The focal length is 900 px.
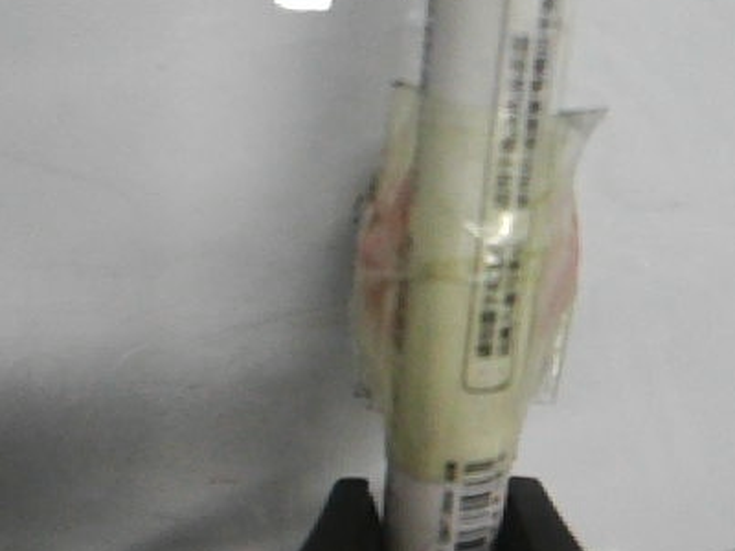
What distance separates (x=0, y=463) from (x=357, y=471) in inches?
2.25

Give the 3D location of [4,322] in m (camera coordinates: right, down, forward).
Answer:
(-0.053, 0.007, 0.140)

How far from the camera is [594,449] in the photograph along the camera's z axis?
168 millimetres

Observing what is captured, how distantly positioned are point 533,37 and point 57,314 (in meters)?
0.091

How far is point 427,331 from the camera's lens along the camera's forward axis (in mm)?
87

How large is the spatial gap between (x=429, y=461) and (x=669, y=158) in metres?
0.080

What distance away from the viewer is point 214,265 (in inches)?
5.53

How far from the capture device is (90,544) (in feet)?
0.518

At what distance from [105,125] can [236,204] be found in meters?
0.021

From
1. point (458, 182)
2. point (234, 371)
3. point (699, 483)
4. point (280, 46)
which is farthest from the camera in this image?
point (699, 483)

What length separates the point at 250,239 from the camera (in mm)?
140

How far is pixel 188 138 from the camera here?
0.132m

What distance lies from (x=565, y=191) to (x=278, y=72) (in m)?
0.055

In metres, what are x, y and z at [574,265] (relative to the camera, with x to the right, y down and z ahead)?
(0.025, -0.001, 0.107)

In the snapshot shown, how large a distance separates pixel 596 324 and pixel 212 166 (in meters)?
0.071

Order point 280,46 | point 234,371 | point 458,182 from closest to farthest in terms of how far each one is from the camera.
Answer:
point 458,182, point 280,46, point 234,371

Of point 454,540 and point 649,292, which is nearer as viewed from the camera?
point 454,540

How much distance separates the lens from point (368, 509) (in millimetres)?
102

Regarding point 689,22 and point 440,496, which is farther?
point 689,22

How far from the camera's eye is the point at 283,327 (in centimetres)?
14.7

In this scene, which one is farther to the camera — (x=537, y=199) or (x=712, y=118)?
(x=712, y=118)

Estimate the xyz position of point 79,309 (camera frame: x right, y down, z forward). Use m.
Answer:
(-0.043, 0.005, 0.141)

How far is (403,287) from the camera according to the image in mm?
88
